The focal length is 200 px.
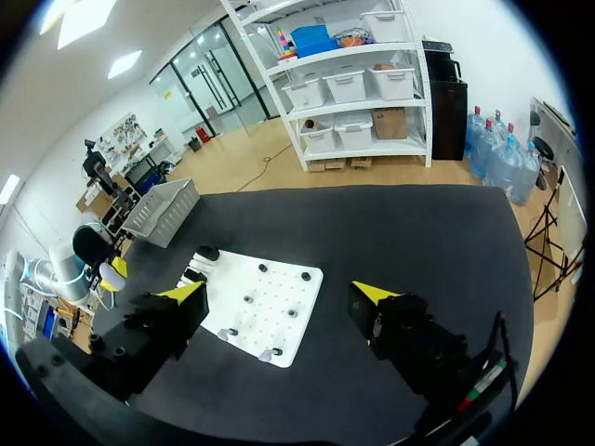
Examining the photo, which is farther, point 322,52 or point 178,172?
point 178,172

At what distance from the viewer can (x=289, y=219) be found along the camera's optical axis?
1.286 feet

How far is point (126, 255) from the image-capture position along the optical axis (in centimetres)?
58.8

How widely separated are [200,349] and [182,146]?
5.124 m

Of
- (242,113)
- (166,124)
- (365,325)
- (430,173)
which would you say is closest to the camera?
(365,325)

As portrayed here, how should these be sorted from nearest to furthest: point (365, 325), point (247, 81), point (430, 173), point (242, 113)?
point (365, 325), point (430, 173), point (247, 81), point (242, 113)

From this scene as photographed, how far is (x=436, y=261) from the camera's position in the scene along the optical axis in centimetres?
21.9

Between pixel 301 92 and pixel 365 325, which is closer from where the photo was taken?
pixel 365 325

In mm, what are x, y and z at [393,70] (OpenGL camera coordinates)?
(671, 914, -825)

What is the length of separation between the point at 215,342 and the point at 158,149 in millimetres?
4806

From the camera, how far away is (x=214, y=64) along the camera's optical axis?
2217mm

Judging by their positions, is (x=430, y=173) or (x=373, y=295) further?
(x=430, y=173)

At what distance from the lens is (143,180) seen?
3086mm

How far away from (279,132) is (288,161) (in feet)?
3.103

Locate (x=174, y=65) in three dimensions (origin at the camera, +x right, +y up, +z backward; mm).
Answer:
(-2411, 3285, -2774)

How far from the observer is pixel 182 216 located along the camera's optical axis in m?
0.558

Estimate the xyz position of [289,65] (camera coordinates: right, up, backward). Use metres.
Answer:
(0.028, 1.081, -1.098)

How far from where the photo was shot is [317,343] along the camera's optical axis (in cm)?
21.8

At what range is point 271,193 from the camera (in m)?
0.476

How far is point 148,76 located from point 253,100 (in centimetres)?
304.7

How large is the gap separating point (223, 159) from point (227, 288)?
2875 millimetres

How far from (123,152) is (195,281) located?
4501mm

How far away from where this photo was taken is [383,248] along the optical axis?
0.895ft
